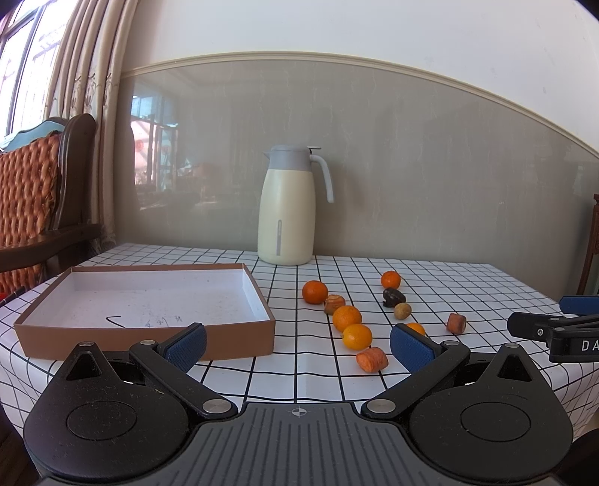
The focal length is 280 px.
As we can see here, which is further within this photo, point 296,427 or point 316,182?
point 316,182

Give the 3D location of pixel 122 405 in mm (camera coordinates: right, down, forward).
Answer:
(-44, 37, 52)

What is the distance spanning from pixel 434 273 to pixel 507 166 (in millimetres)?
491

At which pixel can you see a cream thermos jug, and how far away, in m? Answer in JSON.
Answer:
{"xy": [286, 209], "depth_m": 0.605}

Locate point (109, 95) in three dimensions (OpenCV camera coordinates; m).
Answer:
(-0.571, -0.493, 0.594)

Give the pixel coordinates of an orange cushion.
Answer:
[34,194]

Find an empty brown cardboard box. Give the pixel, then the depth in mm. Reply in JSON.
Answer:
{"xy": [150, 329], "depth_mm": 250}

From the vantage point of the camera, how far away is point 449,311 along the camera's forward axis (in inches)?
17.49

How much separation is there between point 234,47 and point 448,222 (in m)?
0.823

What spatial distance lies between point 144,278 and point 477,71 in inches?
43.14

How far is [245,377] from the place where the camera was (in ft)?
0.886

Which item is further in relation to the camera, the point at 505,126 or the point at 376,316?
the point at 505,126

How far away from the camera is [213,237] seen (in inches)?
30.16

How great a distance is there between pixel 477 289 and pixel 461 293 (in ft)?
0.220

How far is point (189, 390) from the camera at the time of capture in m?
0.065

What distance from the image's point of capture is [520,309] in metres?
0.437

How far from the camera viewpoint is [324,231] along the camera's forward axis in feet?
2.494

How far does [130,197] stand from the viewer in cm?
73.4

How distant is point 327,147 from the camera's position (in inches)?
27.66

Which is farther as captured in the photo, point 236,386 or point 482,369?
point 236,386
